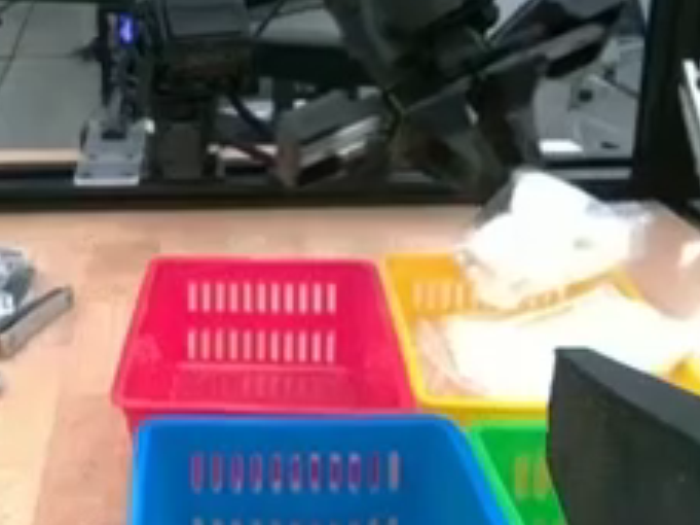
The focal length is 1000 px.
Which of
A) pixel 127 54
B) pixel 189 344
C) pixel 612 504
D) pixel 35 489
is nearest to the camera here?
pixel 612 504

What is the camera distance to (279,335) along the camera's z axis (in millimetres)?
551

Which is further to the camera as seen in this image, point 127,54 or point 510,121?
point 127,54

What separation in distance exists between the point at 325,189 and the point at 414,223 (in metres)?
0.077

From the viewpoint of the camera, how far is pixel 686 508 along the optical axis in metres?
0.091

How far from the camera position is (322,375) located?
21.67 inches

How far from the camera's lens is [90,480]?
1.457 ft

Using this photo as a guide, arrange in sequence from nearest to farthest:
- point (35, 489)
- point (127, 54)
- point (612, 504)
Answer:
point (612, 504), point (35, 489), point (127, 54)

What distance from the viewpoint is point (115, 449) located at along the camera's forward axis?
1.533 feet

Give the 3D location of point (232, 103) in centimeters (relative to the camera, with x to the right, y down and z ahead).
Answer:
(-9.3, -12.4, 77.7)

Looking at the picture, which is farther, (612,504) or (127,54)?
(127,54)

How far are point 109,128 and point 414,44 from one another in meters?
0.403

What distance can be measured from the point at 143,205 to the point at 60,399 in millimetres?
302

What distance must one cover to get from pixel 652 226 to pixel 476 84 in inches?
12.72

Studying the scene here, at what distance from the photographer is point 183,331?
542mm

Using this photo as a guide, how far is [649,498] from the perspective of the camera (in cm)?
9.6

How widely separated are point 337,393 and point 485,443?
0.148 metres

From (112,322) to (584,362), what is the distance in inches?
20.15

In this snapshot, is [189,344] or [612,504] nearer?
[612,504]

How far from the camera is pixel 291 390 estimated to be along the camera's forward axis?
1.755 feet

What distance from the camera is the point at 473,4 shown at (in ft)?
1.594

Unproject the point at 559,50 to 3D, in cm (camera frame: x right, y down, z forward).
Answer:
(10.1, -10.6, 52.5)

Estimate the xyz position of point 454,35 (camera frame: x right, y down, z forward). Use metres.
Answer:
(0.047, -0.108, 0.491)
